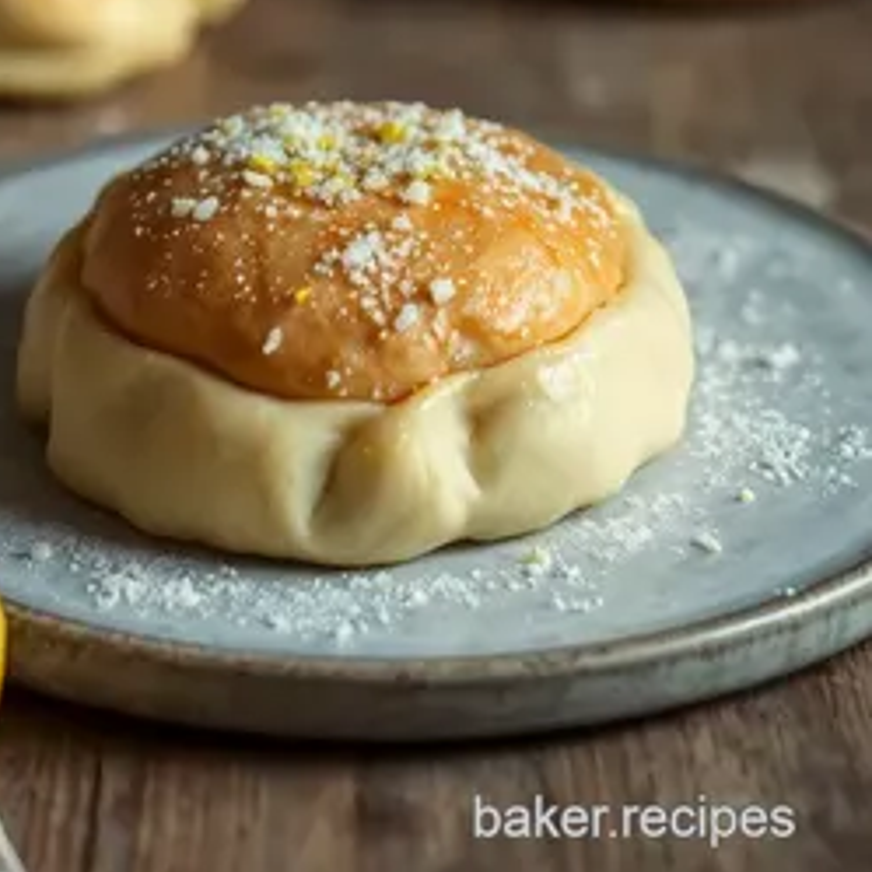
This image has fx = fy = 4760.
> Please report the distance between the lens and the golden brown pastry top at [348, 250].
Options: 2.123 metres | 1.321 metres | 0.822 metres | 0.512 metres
0.822 metres
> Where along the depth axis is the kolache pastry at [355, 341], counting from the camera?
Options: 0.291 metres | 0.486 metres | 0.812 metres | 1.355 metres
0.812 metres
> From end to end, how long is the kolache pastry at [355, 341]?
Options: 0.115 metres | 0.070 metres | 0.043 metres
0.115 metres
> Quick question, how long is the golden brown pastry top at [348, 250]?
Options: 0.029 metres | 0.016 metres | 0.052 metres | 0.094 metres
0.094 metres
